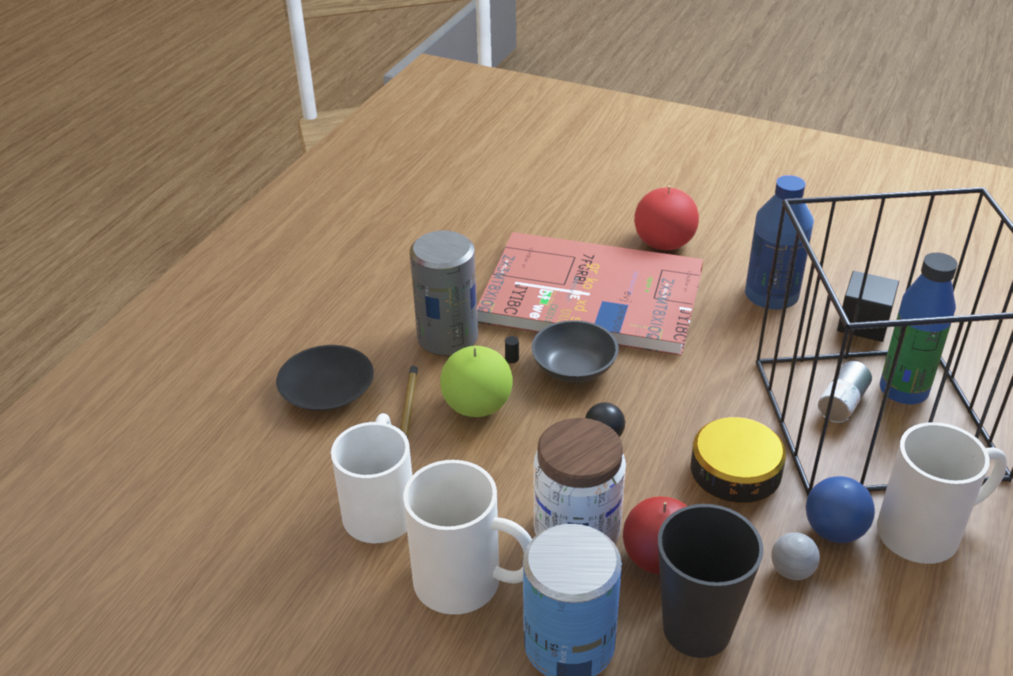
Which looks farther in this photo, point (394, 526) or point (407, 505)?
point (394, 526)

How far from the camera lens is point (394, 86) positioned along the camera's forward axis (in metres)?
1.66

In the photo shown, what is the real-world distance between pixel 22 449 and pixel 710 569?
0.67 metres

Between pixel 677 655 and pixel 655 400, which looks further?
pixel 655 400

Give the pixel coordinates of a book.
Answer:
[593,290]

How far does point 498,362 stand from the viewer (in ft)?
3.55

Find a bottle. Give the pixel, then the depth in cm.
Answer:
[923,338], 105.7 cm

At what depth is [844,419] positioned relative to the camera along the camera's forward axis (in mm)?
1083

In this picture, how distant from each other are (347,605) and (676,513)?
0.950 ft

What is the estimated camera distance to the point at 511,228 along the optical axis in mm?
1365

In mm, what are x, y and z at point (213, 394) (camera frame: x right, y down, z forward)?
(-302, 58, 1141)

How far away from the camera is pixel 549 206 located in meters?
1.40

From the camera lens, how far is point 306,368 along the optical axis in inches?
45.64

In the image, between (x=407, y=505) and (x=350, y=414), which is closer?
(x=407, y=505)

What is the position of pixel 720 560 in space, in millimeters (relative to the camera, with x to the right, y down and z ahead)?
(173, 180, 894)

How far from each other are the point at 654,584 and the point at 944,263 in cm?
40.4

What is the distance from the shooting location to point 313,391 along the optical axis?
1136 mm

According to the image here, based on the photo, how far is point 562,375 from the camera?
1.11 meters

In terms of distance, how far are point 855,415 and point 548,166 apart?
566 millimetres
